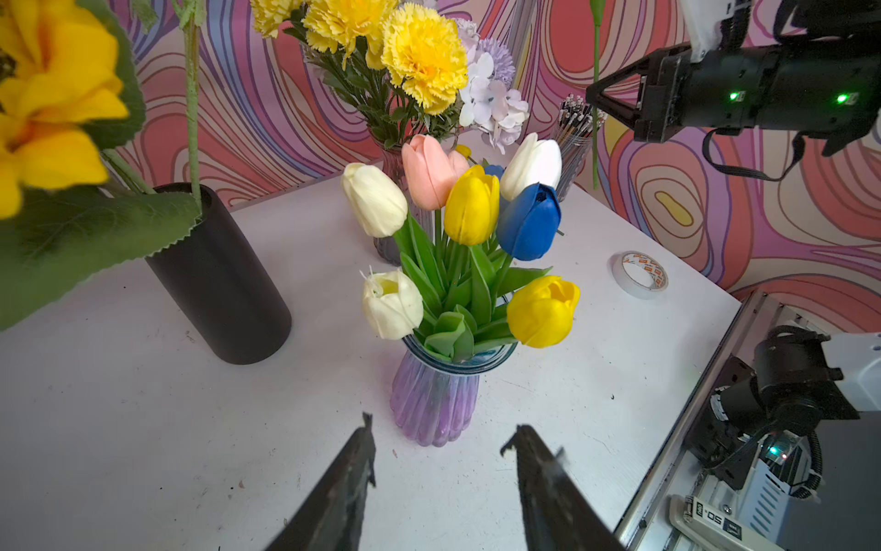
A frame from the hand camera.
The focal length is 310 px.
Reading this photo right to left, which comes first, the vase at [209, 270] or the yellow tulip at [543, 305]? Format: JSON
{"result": "the yellow tulip"}

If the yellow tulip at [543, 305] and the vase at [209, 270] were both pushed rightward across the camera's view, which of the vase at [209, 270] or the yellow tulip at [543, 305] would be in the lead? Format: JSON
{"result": "the yellow tulip"}

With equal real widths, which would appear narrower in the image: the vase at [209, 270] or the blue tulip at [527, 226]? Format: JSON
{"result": "the vase"}

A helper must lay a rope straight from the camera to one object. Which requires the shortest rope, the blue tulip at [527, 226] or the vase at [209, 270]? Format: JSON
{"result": "the blue tulip"}

